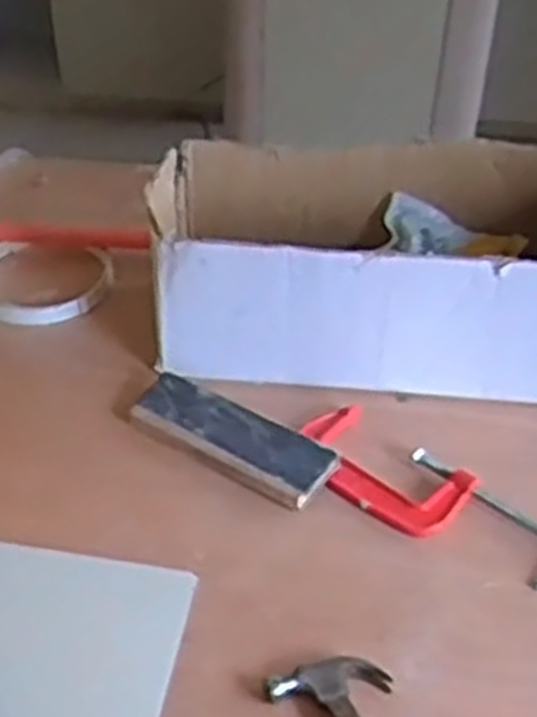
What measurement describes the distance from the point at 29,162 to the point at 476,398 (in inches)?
28.97

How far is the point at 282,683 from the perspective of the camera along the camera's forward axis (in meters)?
0.82

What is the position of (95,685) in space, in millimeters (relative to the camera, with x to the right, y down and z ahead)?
(-142, 268, 818)

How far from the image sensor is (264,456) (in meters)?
1.00

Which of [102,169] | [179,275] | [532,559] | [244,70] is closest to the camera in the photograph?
[532,559]

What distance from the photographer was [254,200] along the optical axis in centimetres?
121.0

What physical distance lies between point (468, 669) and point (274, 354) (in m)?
0.38

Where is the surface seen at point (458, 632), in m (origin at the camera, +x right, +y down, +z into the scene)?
(0.163, 0.237, 0.890)

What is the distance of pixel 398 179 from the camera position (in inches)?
46.16

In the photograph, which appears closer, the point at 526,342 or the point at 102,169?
the point at 526,342

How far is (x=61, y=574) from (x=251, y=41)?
1.80 meters

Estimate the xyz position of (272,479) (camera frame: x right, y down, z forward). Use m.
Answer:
(0.003, 0.117, 0.980)

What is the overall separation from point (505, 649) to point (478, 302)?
32.9 centimetres

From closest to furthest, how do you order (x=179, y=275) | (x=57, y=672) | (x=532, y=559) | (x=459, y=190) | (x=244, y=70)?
1. (x=57, y=672)
2. (x=532, y=559)
3. (x=179, y=275)
4. (x=459, y=190)
5. (x=244, y=70)

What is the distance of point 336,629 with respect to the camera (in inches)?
34.94

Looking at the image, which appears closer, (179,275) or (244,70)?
(179,275)

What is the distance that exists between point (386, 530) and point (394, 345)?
8.06 inches

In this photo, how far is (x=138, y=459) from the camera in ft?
3.34

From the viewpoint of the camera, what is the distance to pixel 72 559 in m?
0.91

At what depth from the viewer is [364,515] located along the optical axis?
0.97 metres

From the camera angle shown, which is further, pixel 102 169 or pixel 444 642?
pixel 102 169

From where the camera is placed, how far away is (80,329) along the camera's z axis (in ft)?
3.92

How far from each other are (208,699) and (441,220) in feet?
1.97
